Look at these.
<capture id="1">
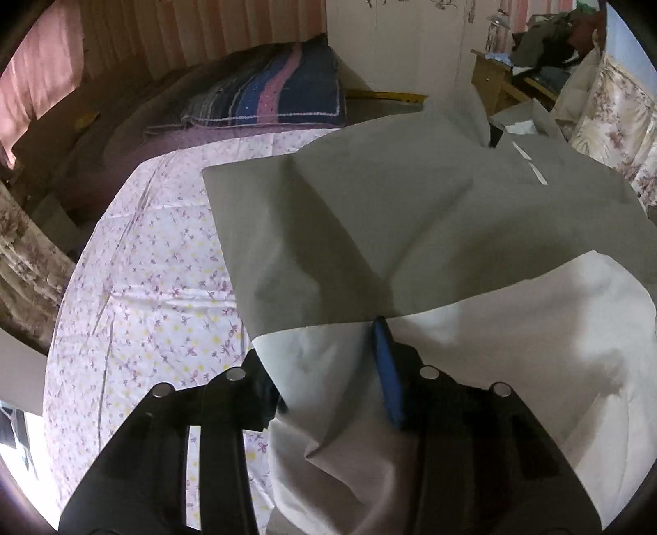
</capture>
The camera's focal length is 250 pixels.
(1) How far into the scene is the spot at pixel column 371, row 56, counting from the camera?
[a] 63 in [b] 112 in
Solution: a
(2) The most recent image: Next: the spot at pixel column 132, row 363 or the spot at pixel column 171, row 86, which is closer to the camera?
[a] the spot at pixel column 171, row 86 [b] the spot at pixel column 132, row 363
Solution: b
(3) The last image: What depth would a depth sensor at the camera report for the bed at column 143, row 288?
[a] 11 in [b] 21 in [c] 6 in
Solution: c
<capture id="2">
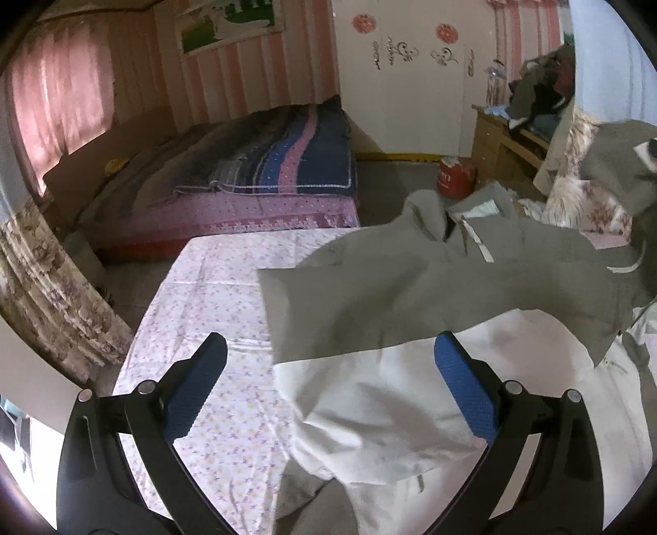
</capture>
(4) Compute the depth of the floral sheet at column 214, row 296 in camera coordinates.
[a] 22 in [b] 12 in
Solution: b
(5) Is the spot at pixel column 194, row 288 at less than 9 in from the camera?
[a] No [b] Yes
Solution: a
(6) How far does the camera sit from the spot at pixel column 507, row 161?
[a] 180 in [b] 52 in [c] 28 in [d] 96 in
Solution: b
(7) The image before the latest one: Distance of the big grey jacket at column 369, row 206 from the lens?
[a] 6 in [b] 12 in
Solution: a
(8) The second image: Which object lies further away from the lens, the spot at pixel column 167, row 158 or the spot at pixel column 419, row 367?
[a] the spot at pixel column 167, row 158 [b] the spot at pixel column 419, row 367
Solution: a
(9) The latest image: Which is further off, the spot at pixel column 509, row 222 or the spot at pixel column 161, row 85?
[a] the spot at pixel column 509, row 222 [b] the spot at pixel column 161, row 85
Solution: b
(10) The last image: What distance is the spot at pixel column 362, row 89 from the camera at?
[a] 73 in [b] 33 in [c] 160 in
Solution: a
